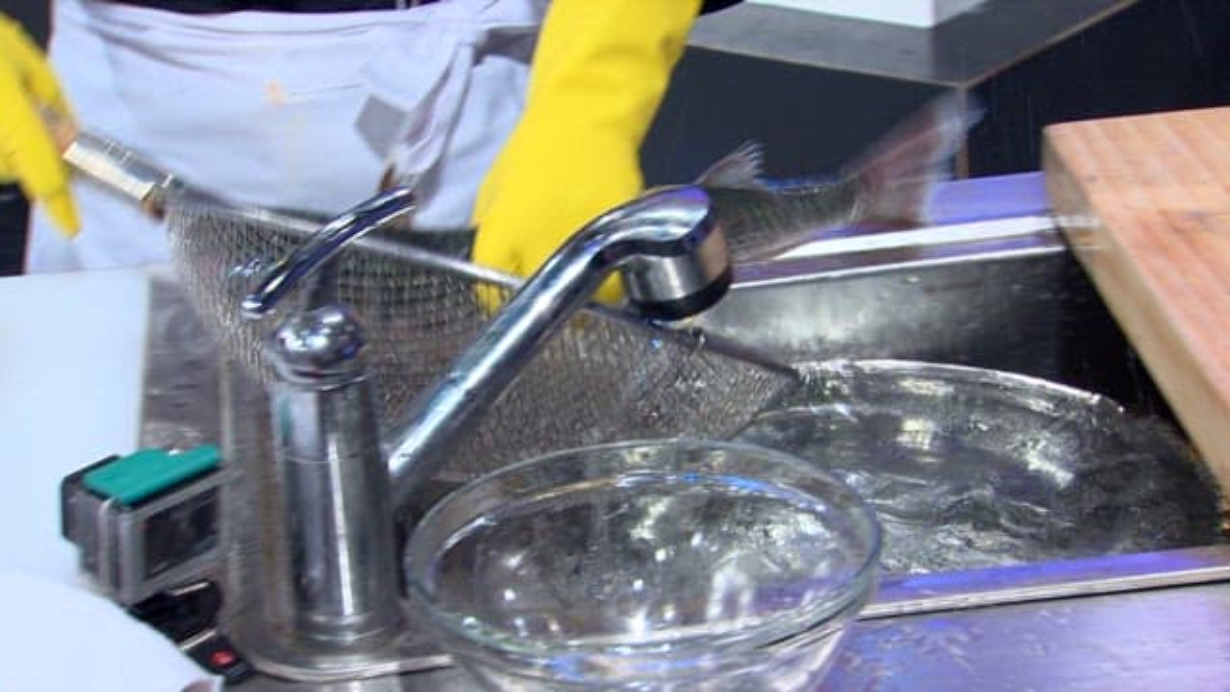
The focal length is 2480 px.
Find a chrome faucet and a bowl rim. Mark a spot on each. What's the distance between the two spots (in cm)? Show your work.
Chrome faucet: at (442, 414), depth ≈ 111.6 cm
Bowl rim: at (658, 642), depth ≈ 97.6 cm
Difference across the image ≈ 12.8 cm
Depth difference = 111.6 - 97.6 = 14.0 cm
Straight-line distance = √(difference across the image² + depth difference²) = √(12.8² + 14.0²) = 19.0 cm
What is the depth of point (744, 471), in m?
1.099
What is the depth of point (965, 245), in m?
1.542
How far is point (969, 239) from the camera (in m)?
1.548
